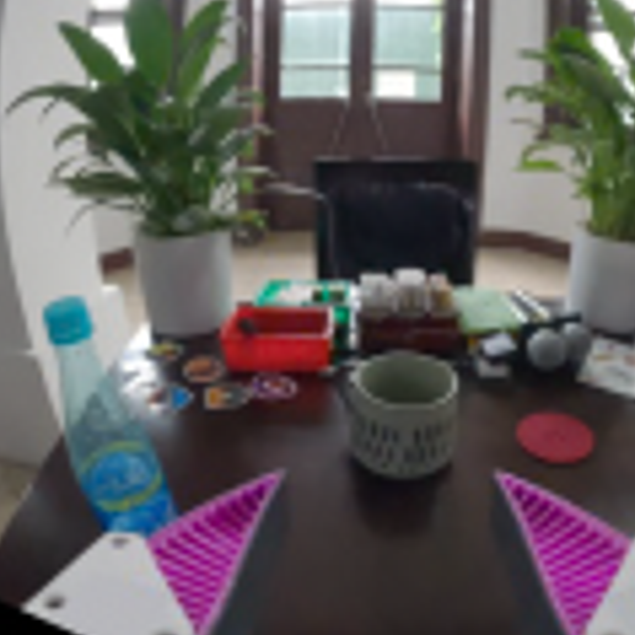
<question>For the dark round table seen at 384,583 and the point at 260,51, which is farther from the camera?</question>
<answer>the point at 260,51</answer>
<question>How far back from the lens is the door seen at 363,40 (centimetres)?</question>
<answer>about 314.1cm</answer>
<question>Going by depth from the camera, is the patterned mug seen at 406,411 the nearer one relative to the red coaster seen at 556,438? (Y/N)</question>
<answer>Y</answer>
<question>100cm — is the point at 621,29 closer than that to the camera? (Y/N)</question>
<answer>Y</answer>
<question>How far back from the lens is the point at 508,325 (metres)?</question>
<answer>about 0.624m</answer>
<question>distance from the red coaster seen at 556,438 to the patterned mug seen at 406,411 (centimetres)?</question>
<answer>about 20.0cm</answer>
